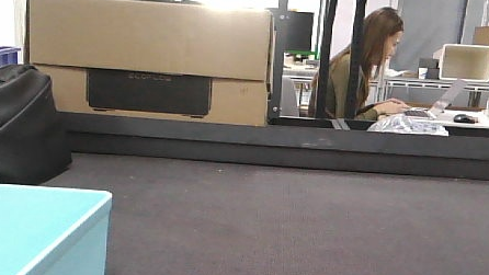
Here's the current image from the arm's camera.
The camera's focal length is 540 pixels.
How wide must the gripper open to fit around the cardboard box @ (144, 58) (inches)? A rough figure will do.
Around 9 in across.
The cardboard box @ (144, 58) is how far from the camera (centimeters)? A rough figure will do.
105 cm.
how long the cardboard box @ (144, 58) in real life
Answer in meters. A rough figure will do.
It measures roughly 0.47 m.
